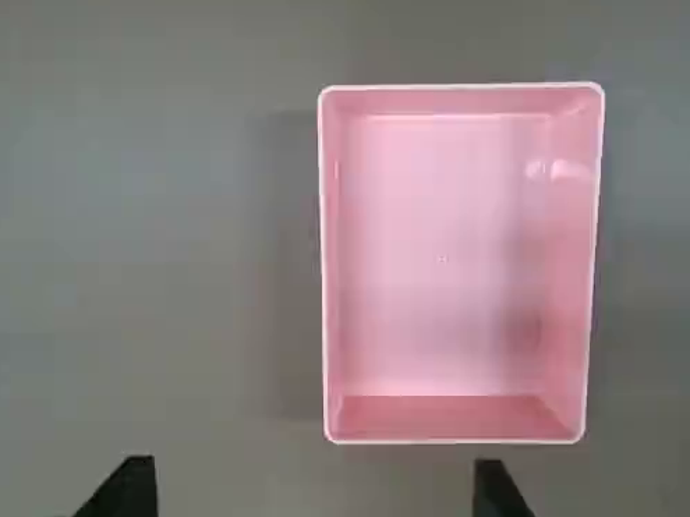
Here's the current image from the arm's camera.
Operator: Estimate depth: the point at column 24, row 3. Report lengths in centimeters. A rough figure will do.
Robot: 57 centimeters
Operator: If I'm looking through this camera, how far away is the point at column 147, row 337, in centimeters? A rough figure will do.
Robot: 60 centimeters
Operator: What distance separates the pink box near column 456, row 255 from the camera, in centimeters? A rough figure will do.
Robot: 58 centimeters
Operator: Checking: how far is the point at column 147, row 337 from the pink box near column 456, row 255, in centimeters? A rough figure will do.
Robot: 35 centimeters
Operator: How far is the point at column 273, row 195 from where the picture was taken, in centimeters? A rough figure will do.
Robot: 58 centimeters
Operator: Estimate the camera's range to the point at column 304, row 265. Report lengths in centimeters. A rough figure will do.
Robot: 58 centimeters
